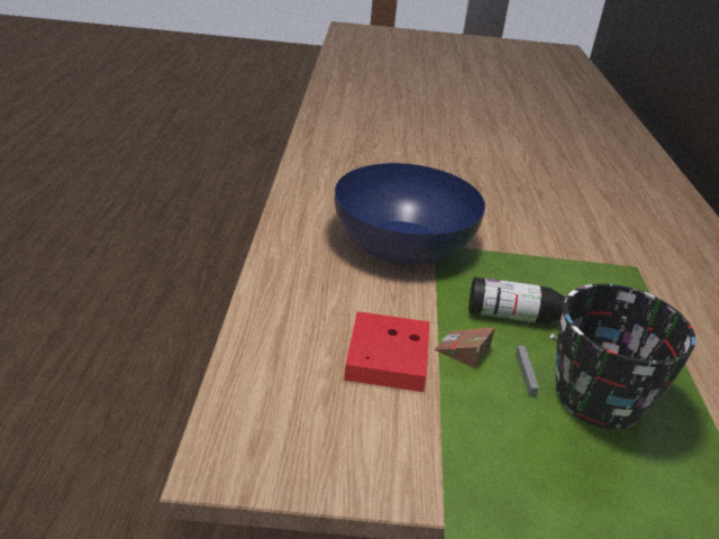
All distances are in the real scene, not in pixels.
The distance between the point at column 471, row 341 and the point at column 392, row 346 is 106 millimeters.
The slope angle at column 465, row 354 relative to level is 90 deg.
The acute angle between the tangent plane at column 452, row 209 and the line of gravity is 34 deg.
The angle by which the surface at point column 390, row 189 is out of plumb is 28 deg.
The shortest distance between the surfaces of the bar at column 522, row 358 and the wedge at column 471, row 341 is 34 millimeters.
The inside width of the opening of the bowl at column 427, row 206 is 237 millimeters.
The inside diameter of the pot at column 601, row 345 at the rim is 140 millimeters.
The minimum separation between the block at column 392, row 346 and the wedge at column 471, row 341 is 10 millimeters.
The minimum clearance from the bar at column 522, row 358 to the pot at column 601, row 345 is 24 millimeters.
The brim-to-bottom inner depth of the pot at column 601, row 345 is 118 millimeters.
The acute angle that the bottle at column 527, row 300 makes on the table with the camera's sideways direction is 7 deg.
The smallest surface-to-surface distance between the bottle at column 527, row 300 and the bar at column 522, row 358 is 60 millimeters.
